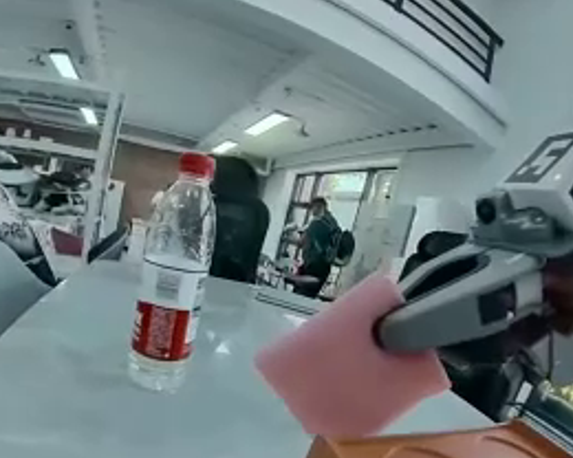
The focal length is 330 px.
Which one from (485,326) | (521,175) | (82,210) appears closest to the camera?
(485,326)

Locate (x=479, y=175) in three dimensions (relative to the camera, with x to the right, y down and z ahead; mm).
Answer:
(1965, -627, 3341)

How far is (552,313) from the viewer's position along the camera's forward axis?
0.187m

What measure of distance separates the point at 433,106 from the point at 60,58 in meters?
3.557

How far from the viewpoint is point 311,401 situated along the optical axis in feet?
0.619

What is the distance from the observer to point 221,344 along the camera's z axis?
17.86 inches

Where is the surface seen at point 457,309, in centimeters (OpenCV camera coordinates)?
(10.0, 4.2, 18.2)

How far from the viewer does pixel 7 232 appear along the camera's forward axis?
0.842 meters

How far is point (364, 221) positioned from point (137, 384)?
3961mm

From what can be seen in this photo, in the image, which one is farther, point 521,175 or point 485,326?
point 521,175

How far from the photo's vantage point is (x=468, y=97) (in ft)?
9.973

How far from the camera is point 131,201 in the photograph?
490.0 centimetres

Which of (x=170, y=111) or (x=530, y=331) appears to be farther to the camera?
(x=170, y=111)

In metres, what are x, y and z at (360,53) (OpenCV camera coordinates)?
(0.560, -1.337, 2.531)

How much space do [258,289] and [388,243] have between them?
2.980m

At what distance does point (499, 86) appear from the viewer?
3.333 metres

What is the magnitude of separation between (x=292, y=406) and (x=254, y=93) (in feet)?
14.220

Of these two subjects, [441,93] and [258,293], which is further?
[441,93]

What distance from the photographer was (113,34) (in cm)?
304.6

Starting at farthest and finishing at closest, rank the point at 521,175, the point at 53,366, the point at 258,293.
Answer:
the point at 258,293
the point at 53,366
the point at 521,175

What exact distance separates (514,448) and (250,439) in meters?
0.232

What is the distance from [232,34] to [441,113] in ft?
6.478

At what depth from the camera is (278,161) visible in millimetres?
5756
